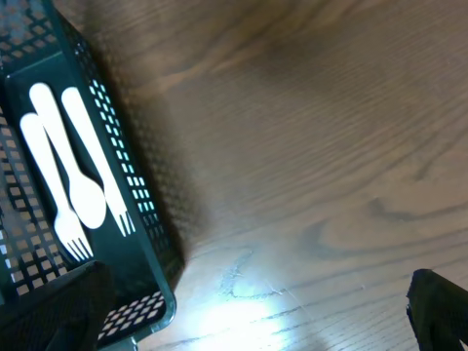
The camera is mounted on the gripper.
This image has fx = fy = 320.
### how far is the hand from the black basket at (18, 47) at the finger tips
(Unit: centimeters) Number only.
34.4

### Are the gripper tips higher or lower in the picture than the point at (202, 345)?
higher

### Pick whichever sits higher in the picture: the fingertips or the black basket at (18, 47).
the black basket at (18, 47)

